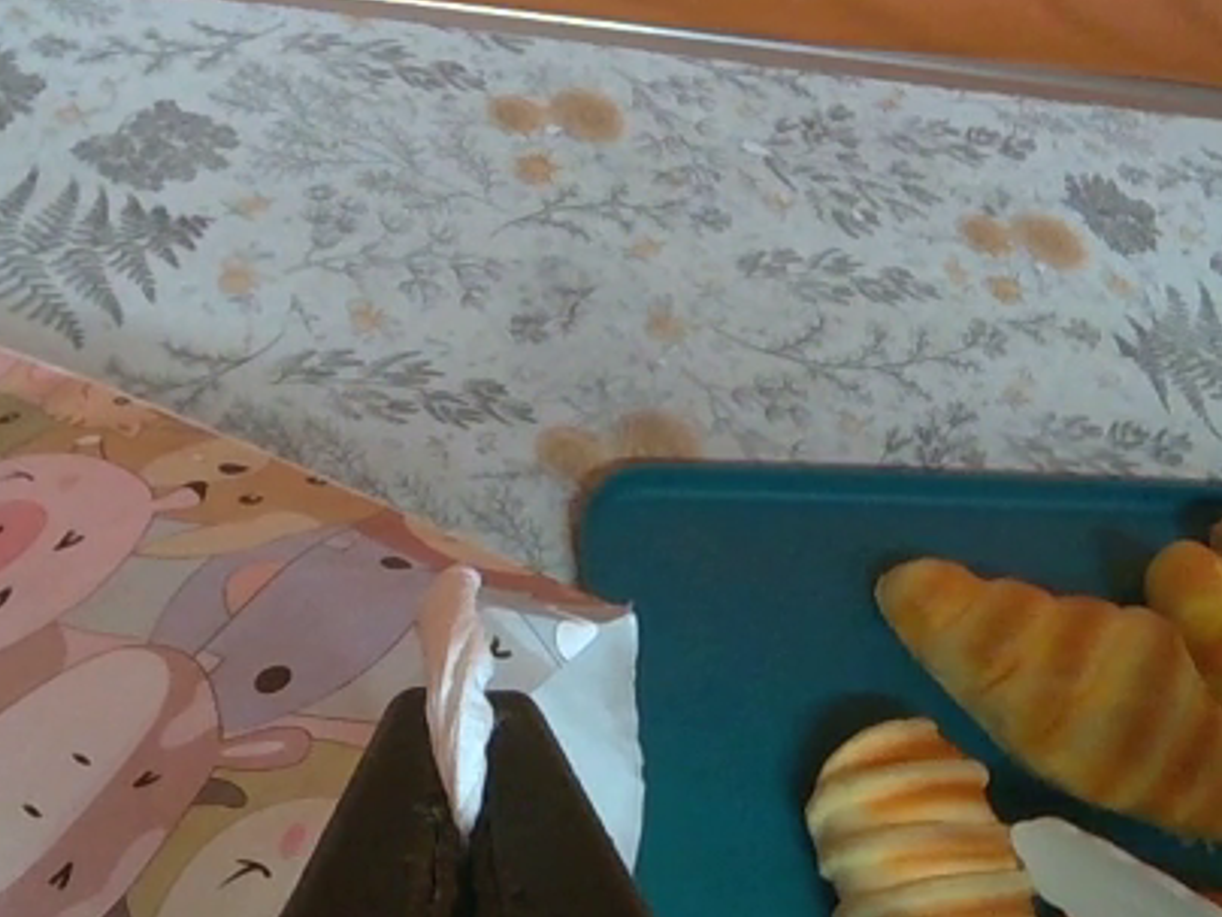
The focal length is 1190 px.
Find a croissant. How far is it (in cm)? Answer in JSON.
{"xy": [1090, 691], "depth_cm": 41.1}
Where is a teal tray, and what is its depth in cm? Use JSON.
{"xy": [748, 567], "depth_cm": 46.7}
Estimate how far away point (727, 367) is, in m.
0.533
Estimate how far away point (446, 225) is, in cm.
55.2
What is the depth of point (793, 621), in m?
0.457
